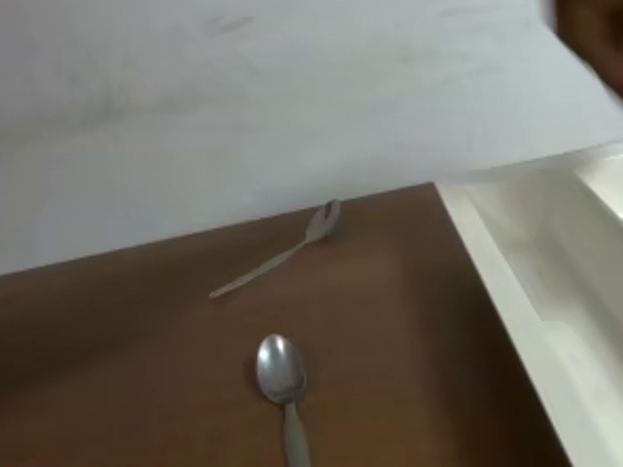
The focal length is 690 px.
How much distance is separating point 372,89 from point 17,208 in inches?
12.87

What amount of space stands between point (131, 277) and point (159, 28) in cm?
20.3

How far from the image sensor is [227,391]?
411mm

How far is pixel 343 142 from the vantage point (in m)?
0.62

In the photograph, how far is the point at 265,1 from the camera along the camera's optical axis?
1.866ft

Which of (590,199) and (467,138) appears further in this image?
(467,138)

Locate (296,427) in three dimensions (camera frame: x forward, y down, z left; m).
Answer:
(0.366, 0.104, 0.007)

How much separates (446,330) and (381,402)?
2.77 inches

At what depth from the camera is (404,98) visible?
602 millimetres

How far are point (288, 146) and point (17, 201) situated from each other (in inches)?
9.43

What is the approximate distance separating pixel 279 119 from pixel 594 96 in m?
0.28

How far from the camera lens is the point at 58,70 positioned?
0.59m

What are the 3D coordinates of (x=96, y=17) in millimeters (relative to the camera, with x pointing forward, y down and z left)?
(573, -170, 167)

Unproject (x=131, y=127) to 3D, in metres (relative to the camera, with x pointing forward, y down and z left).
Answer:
(0.608, -0.089, 0.149)

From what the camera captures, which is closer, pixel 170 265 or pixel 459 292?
pixel 459 292

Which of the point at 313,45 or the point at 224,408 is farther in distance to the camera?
the point at 313,45

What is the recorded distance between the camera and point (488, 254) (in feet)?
1.30

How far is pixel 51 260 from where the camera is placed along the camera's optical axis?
0.66 metres

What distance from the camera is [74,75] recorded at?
0.59 metres

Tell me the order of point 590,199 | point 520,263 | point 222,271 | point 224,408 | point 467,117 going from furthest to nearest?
point 467,117 > point 222,271 > point 520,263 > point 590,199 > point 224,408

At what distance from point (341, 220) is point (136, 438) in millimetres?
265

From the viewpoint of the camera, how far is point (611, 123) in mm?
615

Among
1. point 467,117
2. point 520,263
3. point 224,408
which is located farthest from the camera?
point 467,117
